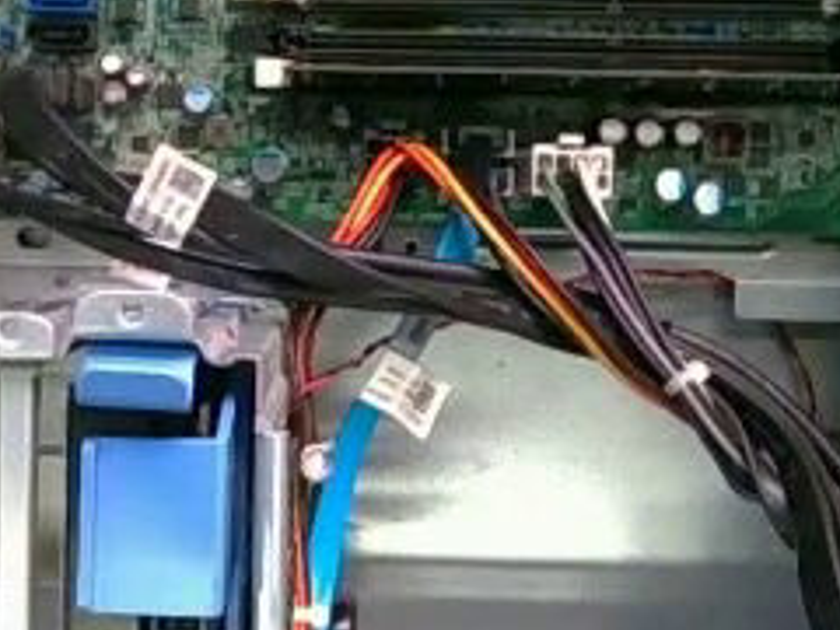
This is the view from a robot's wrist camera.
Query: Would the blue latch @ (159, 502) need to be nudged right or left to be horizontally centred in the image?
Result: right
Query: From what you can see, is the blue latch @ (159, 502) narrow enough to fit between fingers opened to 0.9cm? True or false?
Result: false
